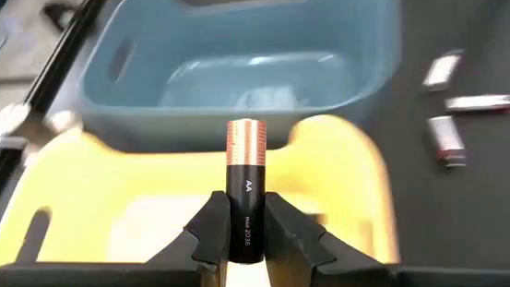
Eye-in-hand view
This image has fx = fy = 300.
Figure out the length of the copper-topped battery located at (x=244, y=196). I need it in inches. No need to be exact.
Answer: Best guess, 2 in.
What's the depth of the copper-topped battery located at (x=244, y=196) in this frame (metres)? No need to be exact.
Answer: 0.10 m, roughly.
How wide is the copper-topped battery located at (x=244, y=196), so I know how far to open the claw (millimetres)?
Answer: Something like 13 mm.
